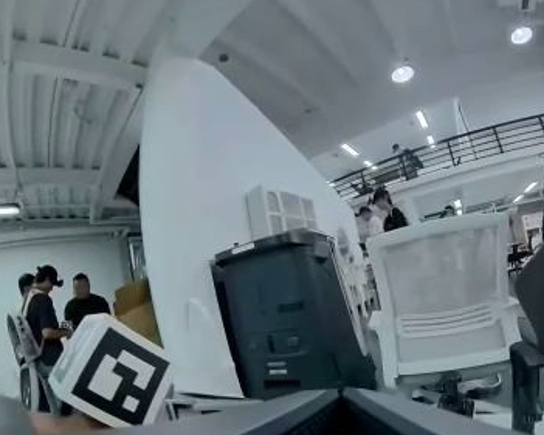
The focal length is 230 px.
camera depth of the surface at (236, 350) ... 1.06 m
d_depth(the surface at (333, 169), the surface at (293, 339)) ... 5.73 m
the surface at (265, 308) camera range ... 1.00 m
